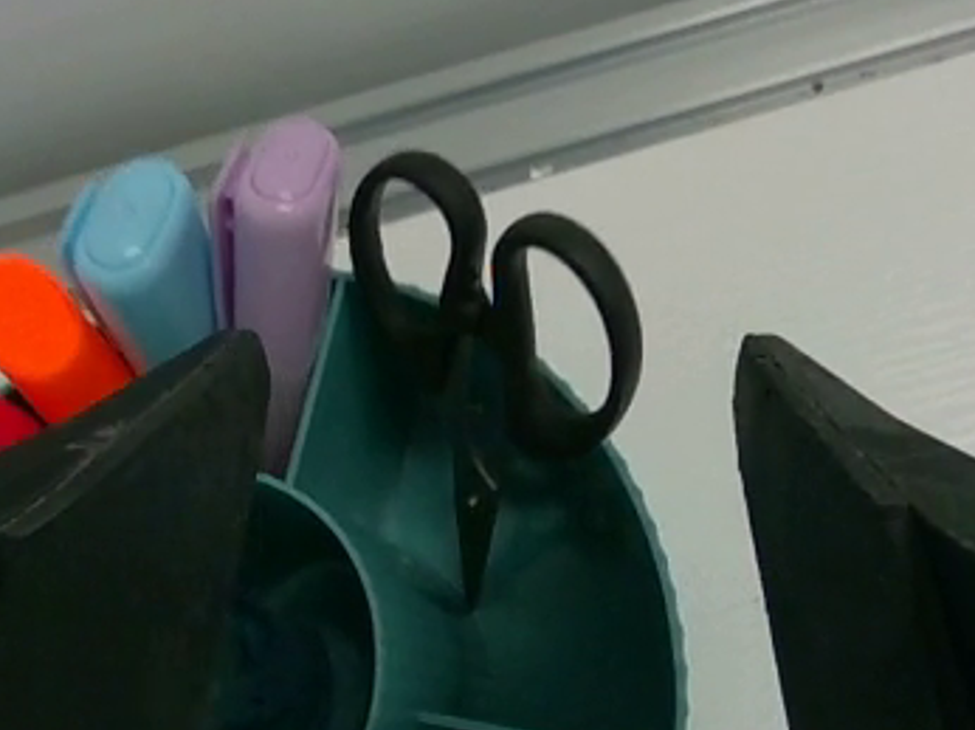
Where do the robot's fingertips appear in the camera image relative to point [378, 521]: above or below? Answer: In the camera image, the robot's fingertips are above point [378, 521].
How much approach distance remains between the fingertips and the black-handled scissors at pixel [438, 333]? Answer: 2.5 cm along the approach axis.
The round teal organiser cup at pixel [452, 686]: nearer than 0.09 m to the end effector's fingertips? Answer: Yep.
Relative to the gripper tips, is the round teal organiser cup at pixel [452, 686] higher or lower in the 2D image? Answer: The round teal organiser cup at pixel [452, 686] is lower in the 2D image.
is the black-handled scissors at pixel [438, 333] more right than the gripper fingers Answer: Nope.
